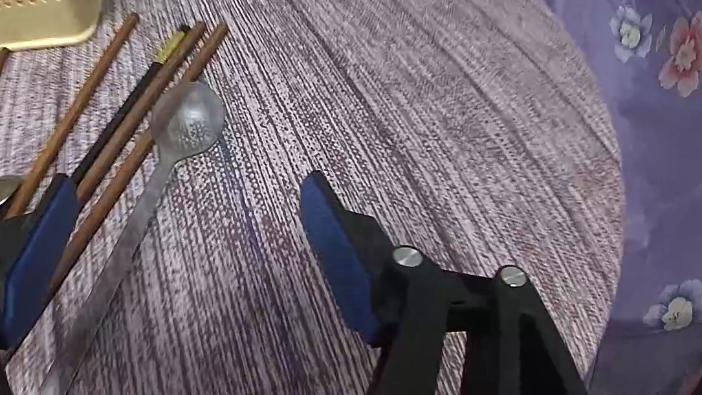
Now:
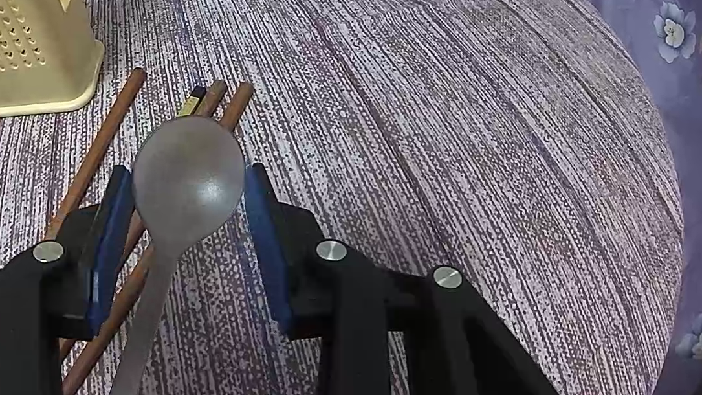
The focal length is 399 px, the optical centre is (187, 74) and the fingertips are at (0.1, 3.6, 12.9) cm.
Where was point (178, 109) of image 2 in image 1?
[167, 42]
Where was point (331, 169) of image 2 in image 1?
[291, 83]
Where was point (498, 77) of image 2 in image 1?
[434, 31]
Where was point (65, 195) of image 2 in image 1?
[71, 103]
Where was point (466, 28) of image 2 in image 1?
out of view
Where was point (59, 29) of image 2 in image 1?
out of view
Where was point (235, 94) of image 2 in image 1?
[213, 32]
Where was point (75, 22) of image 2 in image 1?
out of view
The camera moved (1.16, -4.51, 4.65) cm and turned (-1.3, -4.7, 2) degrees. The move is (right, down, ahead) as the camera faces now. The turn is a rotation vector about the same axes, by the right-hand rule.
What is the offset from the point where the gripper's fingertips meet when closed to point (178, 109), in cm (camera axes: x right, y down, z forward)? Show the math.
Match in image 1: (167, 42)
Lens distortion: small
Without the rotation = (167, 42) rotated by (1.3, 4.7, -2) degrees = (198, 33)
Shift in y = 33 - 109 = -76 px
Pixels from centre = 33 - 74 = -41 px
Depth = (focal length · move down - pixels from centre · move ahead) / shift = (399 · (-4.51) - (-41) · 4.65) / (-76) = (-1799.49 - (-190.65)) / (-76) = -1608.84 / (-76) = 21.2 cm
Right of the camera = (x - centre x) · depth / focal length = (178 - 187) · 21.2 / 399 = -0.5 cm
Down from the camera = (y - centre y) · depth / focal length = (109 - 74) · 21.2 / 399 = 1.9 cm
From the fingertips = (right, down, depth) - fingertips = (-0.5, 1.9, 21.2) - (0.1, 3.6, 12.9) = (-0.6, -1.7, 8.3) cm
Would the fingertips close on that exact spot? no
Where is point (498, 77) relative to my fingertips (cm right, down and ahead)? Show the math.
Match in image 1: (434, 31)
Lens distortion: too large to triangulate
Depth by eye ≈ 18.3 cm
Right of the camera ≈ 18.4 cm
Down from the camera ≈ 0.2 cm
From the fingertips = (right, down, depth) - fingertips = (18.4, 0.2, 18.3) - (0.1, 3.6, 12.9) = (18.3, -3.4, 5.4) cm
Would the fingertips close on that exact spot? no
